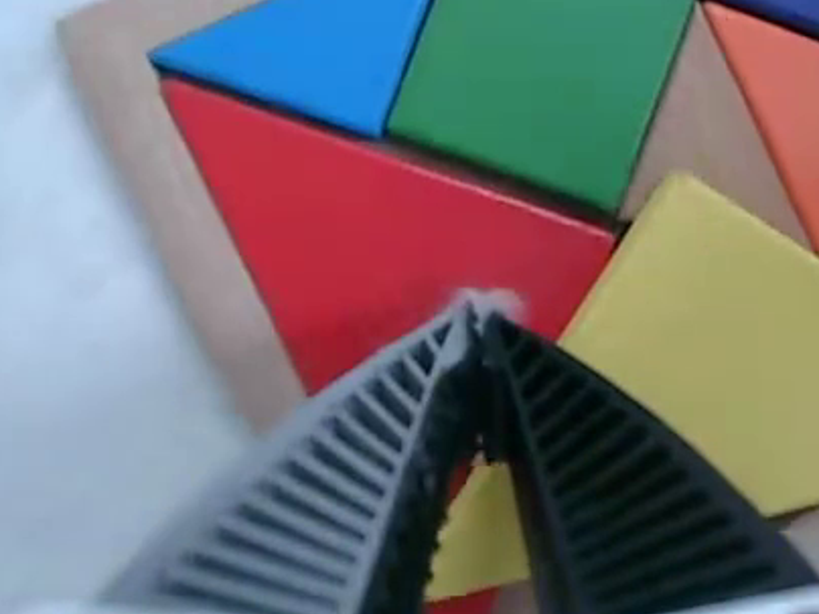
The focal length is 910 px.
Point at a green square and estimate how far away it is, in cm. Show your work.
Location: (542, 55)
Opposite edges: (427, 17), (658, 107)
Size in the image = √((658 - 427)² + (107 - 17)²) = 248 px
Physical size ≈ 3.5 cm
Distance from the camera = focal length × physical size / size in the image = 910 × 3.5 / 248 = 12.8 cm
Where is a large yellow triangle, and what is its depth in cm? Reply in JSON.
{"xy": [795, 367], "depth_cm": 12.5}
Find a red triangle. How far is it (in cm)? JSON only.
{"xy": [369, 236], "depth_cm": 12.9}
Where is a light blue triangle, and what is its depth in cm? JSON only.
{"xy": [319, 43], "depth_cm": 12.9}
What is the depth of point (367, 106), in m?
0.129
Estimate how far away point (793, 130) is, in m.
0.135
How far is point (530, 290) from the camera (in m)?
0.130
